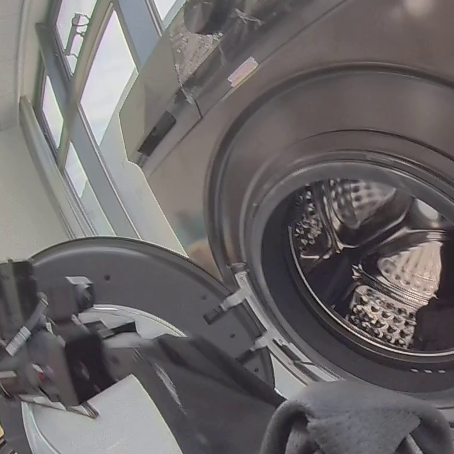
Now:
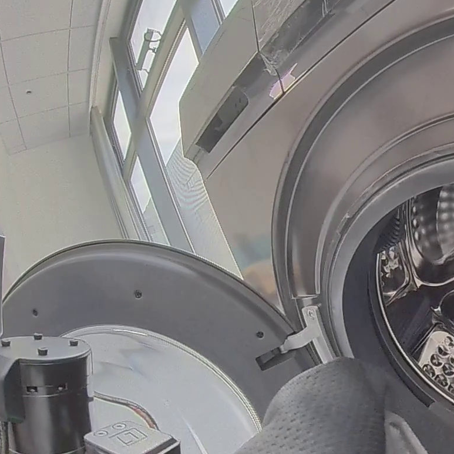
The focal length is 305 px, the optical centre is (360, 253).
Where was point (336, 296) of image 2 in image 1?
[257, 264]
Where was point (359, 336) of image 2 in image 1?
[281, 294]
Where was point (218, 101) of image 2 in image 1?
[152, 119]
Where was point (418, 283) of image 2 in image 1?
[340, 245]
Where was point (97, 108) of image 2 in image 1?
[25, 97]
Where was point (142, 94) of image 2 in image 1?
[72, 79]
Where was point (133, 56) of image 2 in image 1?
[60, 41]
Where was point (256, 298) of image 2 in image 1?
[198, 269]
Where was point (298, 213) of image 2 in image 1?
[223, 203]
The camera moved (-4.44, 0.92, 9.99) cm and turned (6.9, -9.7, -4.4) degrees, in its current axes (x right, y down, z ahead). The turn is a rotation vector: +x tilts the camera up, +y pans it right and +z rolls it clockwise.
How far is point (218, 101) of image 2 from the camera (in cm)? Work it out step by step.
Same point in image 1: (152, 119)
Lens distortion: too large to triangulate
Estimated depth ≈ 26.1 cm
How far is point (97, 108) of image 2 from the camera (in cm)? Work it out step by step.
Same point in image 1: (25, 97)
Lens distortion: too large to triangulate
Estimated depth ≈ 269.8 cm
